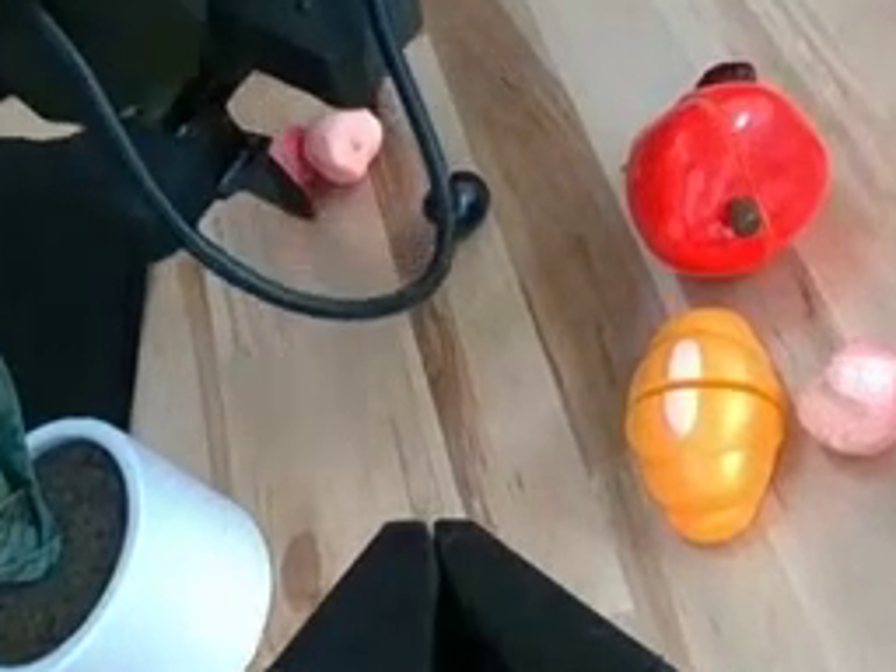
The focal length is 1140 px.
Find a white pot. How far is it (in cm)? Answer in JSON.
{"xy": [152, 663], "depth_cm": 37.7}
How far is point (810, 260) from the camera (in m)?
0.36
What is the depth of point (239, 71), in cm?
37.7
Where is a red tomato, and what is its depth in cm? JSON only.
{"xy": [726, 159], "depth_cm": 34.1}
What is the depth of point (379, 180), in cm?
48.3
